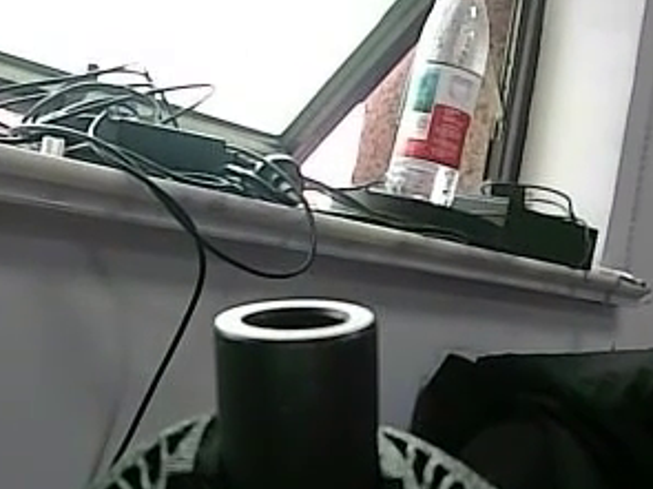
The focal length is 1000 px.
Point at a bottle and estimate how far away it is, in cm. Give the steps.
Location: (452, 51)
Edges: (410, 71), (479, 89)
Size in the image = sqrt((479 - 410)**2 + (89 - 71)**2) = 71 px
Real size ~ 6.8 cm
Distance = focal length * real size / size in the image = 1000 * 6.8 / 71 = 95.8 cm
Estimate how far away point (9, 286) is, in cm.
59.9
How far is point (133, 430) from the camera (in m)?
0.69
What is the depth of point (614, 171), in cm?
123.1
